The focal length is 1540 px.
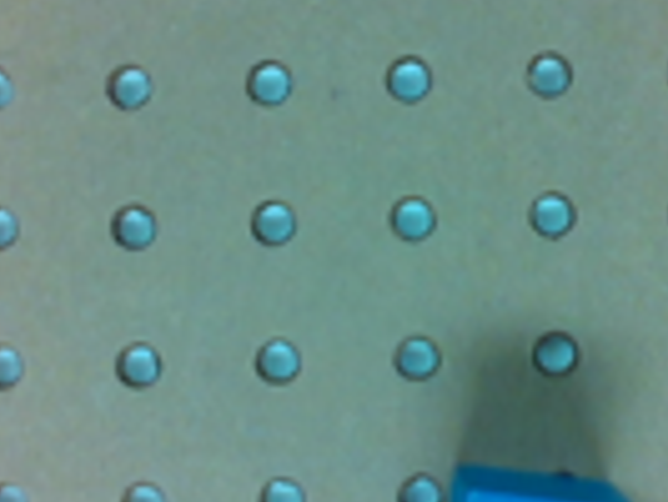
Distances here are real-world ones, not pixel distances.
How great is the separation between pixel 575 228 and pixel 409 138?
0.034 metres

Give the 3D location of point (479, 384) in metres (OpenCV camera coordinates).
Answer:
(0.026, 0.024, 0.278)

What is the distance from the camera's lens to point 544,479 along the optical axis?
0.885 feet

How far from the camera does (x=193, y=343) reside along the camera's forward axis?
0.280 metres

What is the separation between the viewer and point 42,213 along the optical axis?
28.0 centimetres

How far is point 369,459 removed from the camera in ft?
0.916

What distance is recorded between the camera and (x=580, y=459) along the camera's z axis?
0.278 m

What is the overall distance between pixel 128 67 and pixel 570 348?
0.095 m

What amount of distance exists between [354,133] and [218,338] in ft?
0.147

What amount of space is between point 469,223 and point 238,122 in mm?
46

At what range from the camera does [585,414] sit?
0.910 feet

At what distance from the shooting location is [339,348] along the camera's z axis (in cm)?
27.9

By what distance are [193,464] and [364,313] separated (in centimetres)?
4.1

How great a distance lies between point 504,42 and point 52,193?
86mm

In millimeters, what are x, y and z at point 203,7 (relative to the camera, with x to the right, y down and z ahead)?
(-24, -44, 278)

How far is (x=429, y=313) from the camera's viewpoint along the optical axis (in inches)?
10.95

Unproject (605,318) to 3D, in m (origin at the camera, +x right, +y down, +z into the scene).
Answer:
(0.049, 0.012, 0.277)

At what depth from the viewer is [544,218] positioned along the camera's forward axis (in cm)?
27.9
